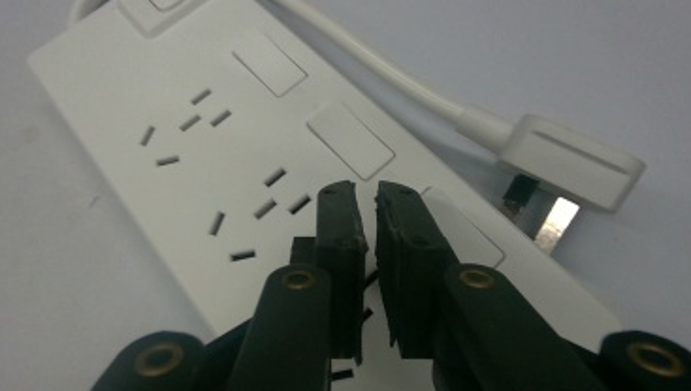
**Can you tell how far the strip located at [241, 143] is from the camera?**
I'd estimate 13.7 cm.

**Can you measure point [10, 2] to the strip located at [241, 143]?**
Around 17.7 cm, point to point.

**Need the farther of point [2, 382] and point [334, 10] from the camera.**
Point [334, 10] is farther.

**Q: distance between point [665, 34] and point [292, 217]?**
It's about 17.0 cm.

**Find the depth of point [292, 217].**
Roughly 12.6 cm from the viewpoint.

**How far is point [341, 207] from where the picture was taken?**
Point [341, 207] sits about 8.7 cm away.

